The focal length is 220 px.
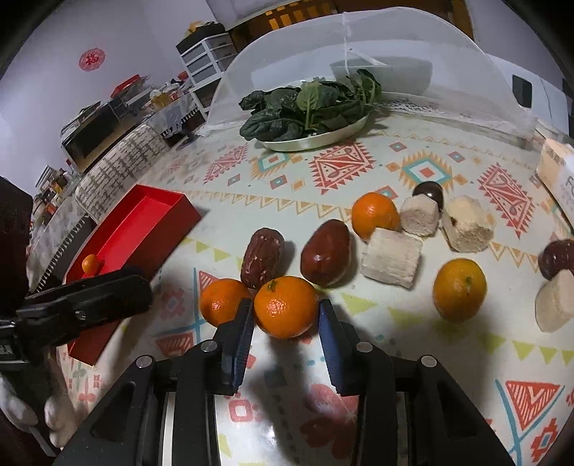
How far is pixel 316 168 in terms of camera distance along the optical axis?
22.3 centimetres

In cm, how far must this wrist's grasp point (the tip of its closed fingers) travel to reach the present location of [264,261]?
3.3

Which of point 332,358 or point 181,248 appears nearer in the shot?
point 332,358

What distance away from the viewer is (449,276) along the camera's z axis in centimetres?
8.7

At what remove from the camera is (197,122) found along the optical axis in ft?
4.575

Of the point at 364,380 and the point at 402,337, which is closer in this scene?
the point at 364,380

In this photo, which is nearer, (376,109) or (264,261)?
(264,261)

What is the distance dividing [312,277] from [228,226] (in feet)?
0.386

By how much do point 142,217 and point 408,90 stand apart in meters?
0.457

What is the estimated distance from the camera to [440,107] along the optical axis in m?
0.204

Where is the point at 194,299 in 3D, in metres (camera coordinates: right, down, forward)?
(-0.074, 0.043, 0.168)

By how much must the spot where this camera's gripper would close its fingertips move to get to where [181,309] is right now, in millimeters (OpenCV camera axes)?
(-86, 16, 36)

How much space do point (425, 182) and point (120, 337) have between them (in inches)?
12.31

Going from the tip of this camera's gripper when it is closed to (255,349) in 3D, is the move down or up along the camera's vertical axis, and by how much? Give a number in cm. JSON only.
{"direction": "down", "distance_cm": 2.7}

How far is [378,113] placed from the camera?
0.893ft

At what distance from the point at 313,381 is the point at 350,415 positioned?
2.9cm

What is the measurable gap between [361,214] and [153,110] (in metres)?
1.687

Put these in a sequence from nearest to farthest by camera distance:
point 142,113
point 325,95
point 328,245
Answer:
point 328,245, point 325,95, point 142,113

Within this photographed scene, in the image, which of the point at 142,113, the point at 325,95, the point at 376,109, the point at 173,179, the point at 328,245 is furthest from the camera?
the point at 142,113

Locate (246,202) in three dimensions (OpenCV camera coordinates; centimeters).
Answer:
(-3.9, -4.7, 22.5)

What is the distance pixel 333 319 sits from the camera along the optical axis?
0.096 m

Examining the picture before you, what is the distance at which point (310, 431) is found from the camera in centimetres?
8.6

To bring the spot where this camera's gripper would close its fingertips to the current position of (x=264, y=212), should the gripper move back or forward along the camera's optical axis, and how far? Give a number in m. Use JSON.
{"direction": "forward", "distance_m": 0.076}

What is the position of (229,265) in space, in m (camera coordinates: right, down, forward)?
(-0.044, 0.014, 0.178)

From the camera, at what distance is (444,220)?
118 millimetres

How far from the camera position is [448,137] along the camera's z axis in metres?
0.191

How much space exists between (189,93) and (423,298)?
5.954 ft
